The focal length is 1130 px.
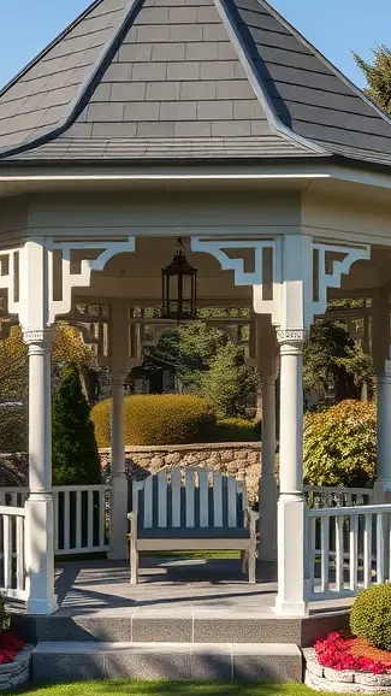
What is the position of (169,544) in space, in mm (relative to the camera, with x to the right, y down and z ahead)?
(-221, 1621, 9504)

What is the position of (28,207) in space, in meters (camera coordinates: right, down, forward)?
(-1.21, -1.01, 8.12)

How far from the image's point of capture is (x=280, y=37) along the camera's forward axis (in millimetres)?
9636

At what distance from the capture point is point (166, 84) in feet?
28.7

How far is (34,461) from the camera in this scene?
826cm

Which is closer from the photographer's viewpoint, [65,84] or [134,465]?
[65,84]

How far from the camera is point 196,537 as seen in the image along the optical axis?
31.4ft

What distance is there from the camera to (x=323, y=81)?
9419mm

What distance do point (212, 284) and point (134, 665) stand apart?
209 inches

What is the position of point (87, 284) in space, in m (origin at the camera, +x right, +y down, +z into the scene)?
(-0.78, -0.45, 8.08)

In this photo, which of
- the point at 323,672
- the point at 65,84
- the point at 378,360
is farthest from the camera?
the point at 378,360

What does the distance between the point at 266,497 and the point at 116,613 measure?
12.9 ft

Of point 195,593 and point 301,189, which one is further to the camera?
point 195,593

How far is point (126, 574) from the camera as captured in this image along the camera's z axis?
1074cm

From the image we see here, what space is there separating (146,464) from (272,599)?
516 inches

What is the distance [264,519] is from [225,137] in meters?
4.89

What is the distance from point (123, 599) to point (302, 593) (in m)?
1.64

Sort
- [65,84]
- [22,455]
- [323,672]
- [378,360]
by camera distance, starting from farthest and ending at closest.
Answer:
[22,455] → [378,360] → [65,84] → [323,672]

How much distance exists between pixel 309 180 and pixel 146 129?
1405mm

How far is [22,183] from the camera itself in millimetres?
7809

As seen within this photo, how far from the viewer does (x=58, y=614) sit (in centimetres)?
822

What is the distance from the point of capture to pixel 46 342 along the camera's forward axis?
8.23 meters
